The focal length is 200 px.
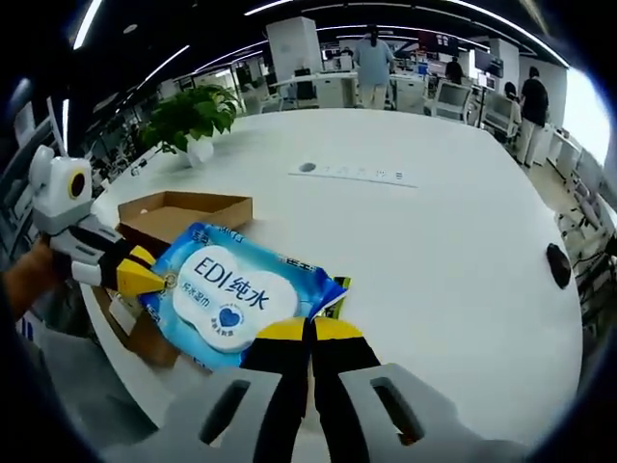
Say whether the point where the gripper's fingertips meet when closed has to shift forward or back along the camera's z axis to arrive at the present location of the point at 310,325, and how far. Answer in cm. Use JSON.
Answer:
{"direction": "back", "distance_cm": 2.6}

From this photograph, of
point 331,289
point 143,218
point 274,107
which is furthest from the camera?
point 274,107

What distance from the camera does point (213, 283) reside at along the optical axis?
14.5 cm

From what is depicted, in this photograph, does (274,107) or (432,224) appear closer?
(432,224)

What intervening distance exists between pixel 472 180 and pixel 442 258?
274 millimetres

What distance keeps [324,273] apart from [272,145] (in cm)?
57.2

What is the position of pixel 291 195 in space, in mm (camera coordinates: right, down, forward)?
(-36, -66, 404)

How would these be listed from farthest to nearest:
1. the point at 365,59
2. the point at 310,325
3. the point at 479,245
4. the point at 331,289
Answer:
the point at 365,59
the point at 479,245
the point at 331,289
the point at 310,325

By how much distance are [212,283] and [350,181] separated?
33.8 centimetres

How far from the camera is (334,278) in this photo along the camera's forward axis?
0.260 metres

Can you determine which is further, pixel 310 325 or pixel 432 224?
pixel 432 224

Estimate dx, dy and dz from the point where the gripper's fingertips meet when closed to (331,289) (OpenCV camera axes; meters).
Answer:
(0.003, -0.014, 0.005)

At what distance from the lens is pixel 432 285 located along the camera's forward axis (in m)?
0.228

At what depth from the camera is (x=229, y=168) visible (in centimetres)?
55.1

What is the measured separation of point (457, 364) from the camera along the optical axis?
5.83 inches

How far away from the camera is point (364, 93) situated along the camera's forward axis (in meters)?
2.136

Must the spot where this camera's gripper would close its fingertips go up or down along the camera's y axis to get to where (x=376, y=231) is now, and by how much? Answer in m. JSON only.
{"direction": "up", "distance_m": 0.051}

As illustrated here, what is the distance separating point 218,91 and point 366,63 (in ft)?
7.147

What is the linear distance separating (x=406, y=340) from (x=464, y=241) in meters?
0.191

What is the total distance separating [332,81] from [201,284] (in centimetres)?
314.8

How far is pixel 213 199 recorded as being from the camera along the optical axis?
371mm

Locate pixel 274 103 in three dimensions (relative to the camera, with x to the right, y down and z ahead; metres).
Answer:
(-0.561, -1.987, 2.782)

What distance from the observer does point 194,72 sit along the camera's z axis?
411.7 cm

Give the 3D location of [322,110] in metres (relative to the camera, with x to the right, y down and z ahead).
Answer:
(0.061, -0.556, 0.846)

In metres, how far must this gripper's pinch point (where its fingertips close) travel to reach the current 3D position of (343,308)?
0.117

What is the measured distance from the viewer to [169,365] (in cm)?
18.5
